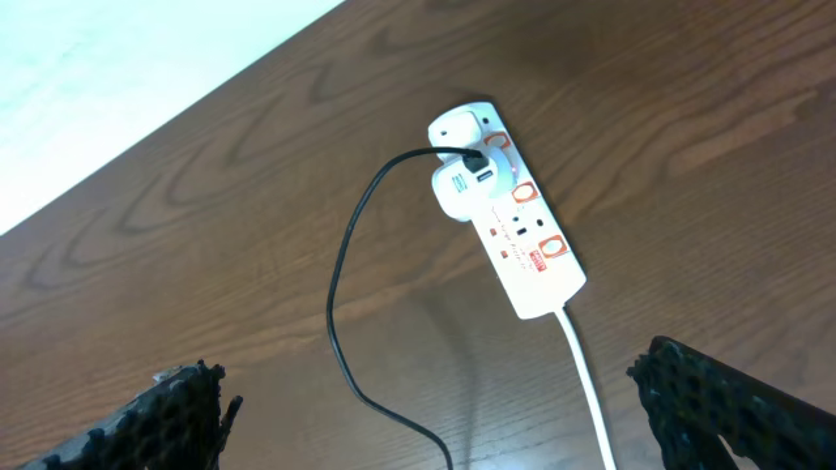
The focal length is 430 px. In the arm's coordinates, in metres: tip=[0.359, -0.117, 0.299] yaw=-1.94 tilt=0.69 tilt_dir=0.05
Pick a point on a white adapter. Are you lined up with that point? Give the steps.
White adapter: at (489, 195)
Going straight down, the gripper lands at: (526, 335)
Error right in the image ≈ -0.020 m
Error up in the image ≈ 0.116 m
Image right, in the arm's axes = (cos(yaw), sin(yaw)) = (cos(-1.94), sin(-1.94)) = (-0.361, -0.933)
Image up, in the arm's axes = (-sin(yaw), cos(yaw)) = (0.933, -0.361)
Move = error right * image right + error up * image up = -0.020 * (-0.361, -0.933) + 0.116 * (0.933, -0.361) = (0.115, -0.023) m
Goal = tip + move = (0.359, -0.117) + (0.115, -0.023) = (0.474, -0.140) m
Length of the move = sqrt(0.115^2 + (-0.023)^2) = 0.117 m
Lined up (within 0.02 m)? 0.117 >= 0.02, so no
